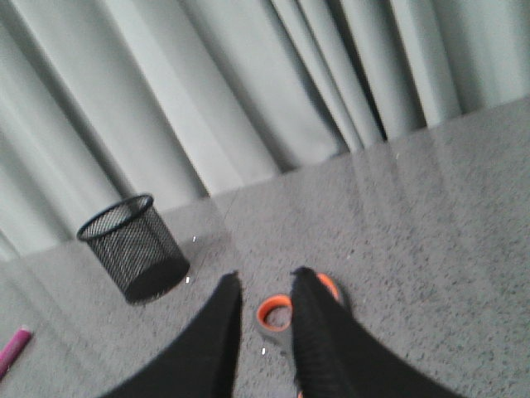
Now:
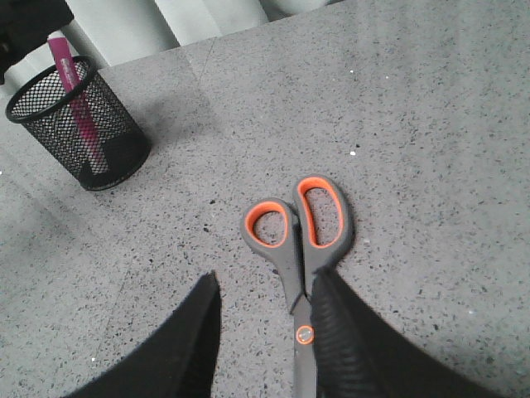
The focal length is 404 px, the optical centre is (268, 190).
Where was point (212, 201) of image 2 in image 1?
hidden
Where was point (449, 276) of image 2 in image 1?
[430, 341]
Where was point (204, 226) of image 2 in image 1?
hidden
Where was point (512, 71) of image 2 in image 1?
[472, 190]
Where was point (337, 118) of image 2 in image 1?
[336, 232]
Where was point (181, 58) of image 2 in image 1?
[211, 204]
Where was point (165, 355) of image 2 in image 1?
on the gripper
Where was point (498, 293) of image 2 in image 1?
[472, 350]
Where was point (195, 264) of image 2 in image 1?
hidden
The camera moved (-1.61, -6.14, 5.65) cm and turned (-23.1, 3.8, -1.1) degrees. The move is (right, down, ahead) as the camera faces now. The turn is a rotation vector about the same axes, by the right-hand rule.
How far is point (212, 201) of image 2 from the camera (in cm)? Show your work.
In image 1: hidden, so can't triangulate
Depth by eye: about 33.4 cm
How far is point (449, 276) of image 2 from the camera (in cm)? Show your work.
In image 1: (430, 341)
Lens distortion: small
With the camera's turn undone = (430, 341) rotated by (23.1, -3.8, 1.1) degrees = (389, 173)
Disparity in y = 173 - 276 = -103 px
Pixels from centre = 173 - 190 = -17 px
Depth = (focal length * move down - pixels from centre * move ahead) / disparity = (404 * (-6.14) - (-17) * 5.65) / (-103) = (-2480.56 - (-96.05)) / (-103) = -2384.51 / (-103) = 23.2 cm
